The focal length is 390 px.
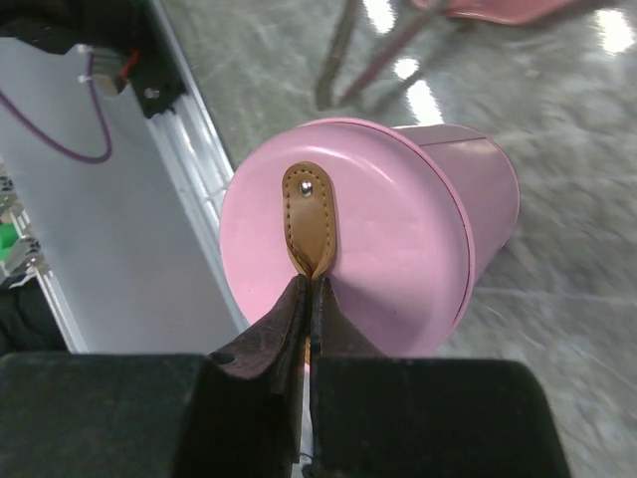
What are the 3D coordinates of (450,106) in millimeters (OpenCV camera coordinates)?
(84, -88, 262)

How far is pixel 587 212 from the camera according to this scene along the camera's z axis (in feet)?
0.766

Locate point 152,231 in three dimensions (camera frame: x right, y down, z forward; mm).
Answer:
(-216, -7, 486)

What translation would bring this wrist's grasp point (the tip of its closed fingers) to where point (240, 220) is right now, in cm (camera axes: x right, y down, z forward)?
(-2.8, -2.5, 0.5)

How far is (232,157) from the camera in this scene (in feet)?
1.260

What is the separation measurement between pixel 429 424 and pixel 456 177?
131 millimetres

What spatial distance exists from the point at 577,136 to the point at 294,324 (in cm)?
21.7

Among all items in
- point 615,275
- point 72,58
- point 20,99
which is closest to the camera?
point 615,275

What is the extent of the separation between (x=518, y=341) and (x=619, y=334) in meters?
0.059

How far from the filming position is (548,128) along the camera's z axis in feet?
0.769

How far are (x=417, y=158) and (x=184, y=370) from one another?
4.58 inches

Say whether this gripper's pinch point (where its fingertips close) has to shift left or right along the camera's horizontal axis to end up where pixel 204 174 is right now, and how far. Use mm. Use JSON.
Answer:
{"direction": "left", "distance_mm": 122}

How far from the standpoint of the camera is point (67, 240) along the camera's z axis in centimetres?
62.6

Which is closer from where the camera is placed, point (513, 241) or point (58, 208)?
point (513, 241)

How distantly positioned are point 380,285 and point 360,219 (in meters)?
0.026

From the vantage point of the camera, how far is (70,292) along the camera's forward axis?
26.15 inches

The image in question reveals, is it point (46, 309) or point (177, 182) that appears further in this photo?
point (46, 309)

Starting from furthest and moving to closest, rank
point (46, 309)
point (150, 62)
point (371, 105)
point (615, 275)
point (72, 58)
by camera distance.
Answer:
point (46, 309) > point (72, 58) > point (150, 62) > point (371, 105) > point (615, 275)

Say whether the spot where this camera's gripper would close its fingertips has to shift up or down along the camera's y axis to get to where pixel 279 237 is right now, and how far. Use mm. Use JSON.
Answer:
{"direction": "up", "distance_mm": 18}

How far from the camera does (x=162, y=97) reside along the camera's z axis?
40.6 centimetres

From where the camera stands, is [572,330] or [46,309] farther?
[46,309]

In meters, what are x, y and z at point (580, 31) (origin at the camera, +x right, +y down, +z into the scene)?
(0.142, -0.114, 0.215)

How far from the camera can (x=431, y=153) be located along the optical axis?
0.465 ft

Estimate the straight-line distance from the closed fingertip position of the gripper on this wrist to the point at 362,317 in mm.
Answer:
23

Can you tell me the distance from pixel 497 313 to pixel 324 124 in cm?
20.8

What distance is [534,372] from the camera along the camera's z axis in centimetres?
27.3

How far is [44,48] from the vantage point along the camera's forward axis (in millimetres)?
347
